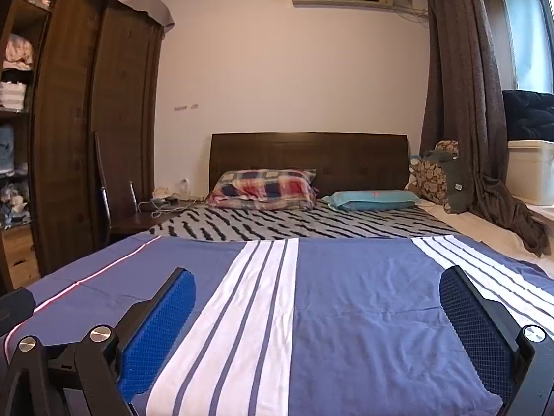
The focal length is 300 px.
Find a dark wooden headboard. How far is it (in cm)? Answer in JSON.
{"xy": [344, 160], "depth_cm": 217.7}
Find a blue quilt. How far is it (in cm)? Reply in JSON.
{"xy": [319, 375], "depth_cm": 38.7}
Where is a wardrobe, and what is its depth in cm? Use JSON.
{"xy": [90, 80], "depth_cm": 140.9}
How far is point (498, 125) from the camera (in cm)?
138.3
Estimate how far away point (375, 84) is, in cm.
220.0
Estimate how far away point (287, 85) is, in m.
2.21
